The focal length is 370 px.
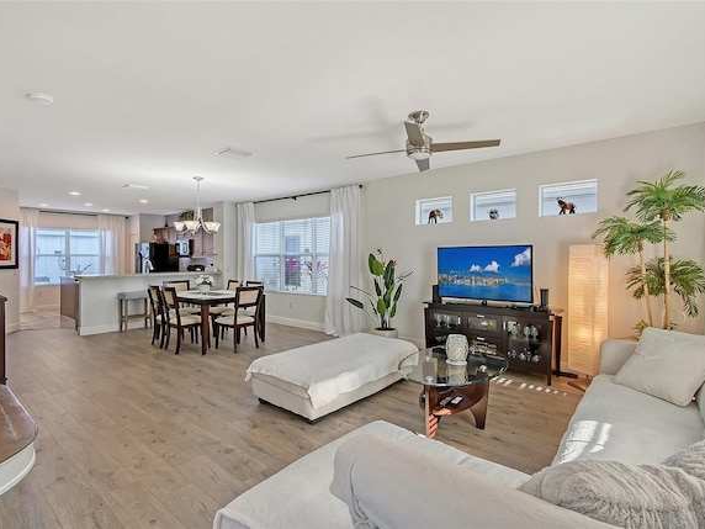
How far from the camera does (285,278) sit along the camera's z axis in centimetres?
765

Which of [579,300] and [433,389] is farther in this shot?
[579,300]

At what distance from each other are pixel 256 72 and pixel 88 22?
3.02ft

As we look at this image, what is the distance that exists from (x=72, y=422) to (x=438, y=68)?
3.85 m

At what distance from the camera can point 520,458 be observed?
2.49 m

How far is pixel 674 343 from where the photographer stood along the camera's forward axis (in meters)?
2.56

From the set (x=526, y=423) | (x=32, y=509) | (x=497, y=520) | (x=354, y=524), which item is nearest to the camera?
(x=497, y=520)

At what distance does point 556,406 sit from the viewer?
338 centimetres

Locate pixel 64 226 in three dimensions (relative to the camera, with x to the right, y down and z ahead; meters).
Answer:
(-7.59, -1.01, 9.73)

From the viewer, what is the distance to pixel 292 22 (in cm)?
195

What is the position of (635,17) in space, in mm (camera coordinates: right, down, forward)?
(1485, -1295, 1968)

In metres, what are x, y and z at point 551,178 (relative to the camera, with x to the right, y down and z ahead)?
(2.30, -1.00, 4.32)

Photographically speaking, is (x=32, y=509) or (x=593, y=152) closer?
(x=32, y=509)

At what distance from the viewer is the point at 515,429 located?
2.91 m

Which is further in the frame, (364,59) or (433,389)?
(433,389)

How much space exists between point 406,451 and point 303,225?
6.57 metres

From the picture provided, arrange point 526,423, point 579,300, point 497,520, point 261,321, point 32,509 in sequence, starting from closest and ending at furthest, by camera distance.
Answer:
1. point 497,520
2. point 32,509
3. point 526,423
4. point 579,300
5. point 261,321

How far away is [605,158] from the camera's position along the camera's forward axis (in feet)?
13.1

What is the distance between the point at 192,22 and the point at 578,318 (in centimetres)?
414

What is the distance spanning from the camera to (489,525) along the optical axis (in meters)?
0.70

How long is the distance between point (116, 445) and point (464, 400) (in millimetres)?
2559

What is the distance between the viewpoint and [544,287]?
441cm

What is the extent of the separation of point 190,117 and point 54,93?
3.07ft
